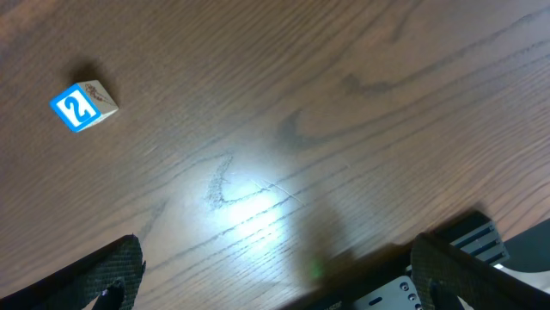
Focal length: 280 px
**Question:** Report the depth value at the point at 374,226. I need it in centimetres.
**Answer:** 30

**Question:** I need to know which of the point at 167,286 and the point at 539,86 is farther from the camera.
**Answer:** point at 167,286

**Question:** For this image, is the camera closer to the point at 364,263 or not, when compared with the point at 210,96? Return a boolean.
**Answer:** false

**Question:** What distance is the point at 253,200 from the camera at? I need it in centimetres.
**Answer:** 29

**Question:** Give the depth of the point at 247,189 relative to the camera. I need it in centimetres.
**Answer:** 28

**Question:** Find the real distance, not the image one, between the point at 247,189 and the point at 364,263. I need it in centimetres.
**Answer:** 16

